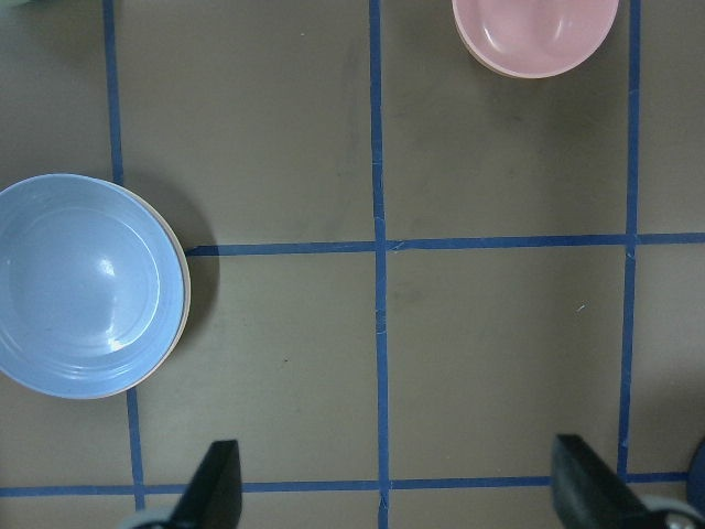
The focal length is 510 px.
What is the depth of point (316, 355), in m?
0.500
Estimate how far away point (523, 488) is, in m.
0.513
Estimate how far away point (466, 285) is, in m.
0.491
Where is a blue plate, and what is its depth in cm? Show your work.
Position in the image: (82, 283)
Edge pixels: (95, 179), (95, 398)
Apparent size = 398 - 179 = 219 px
True size ≈ 20.0 cm
Distance = focal length * true size / apparent size = 510 * 20.0 / 219 = 46.6 cm
